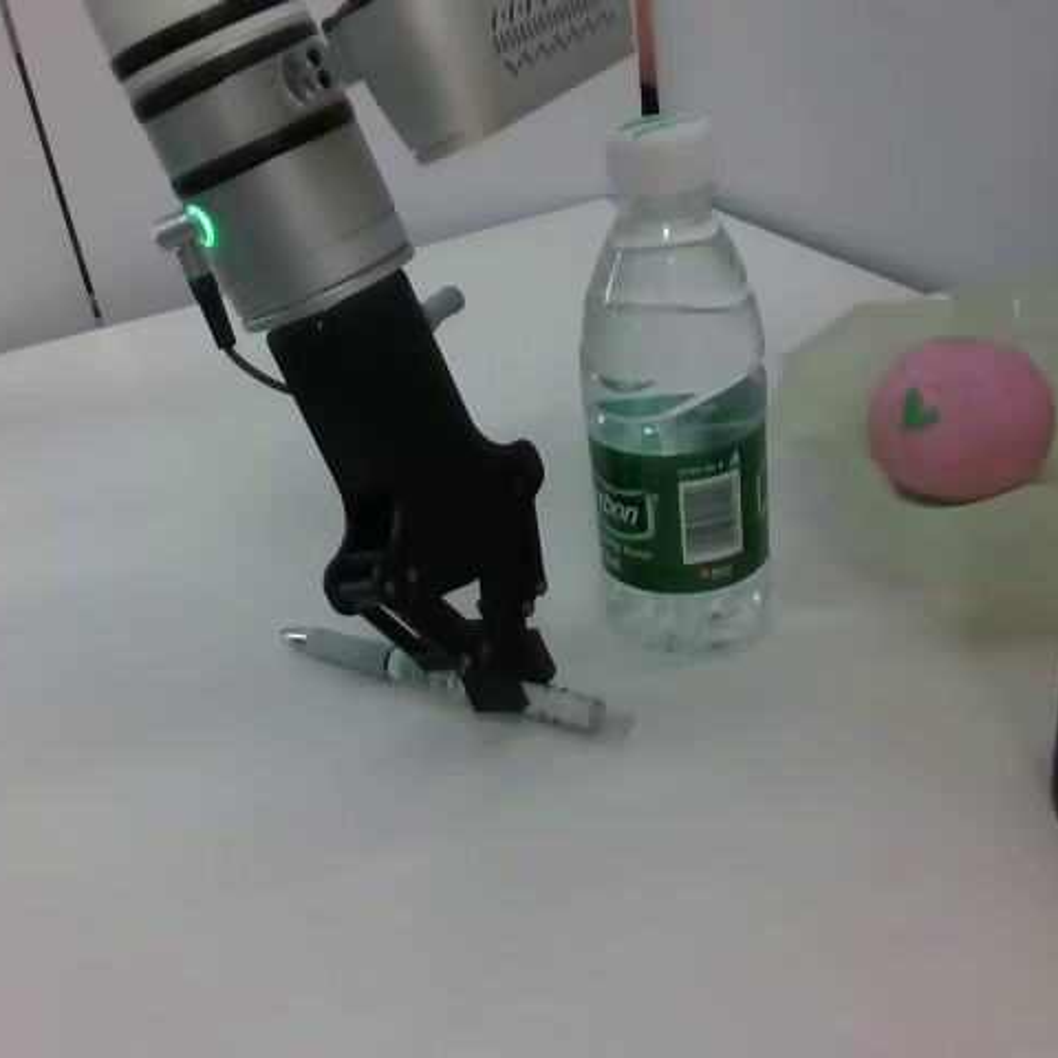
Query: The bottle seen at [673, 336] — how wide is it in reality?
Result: 57mm.
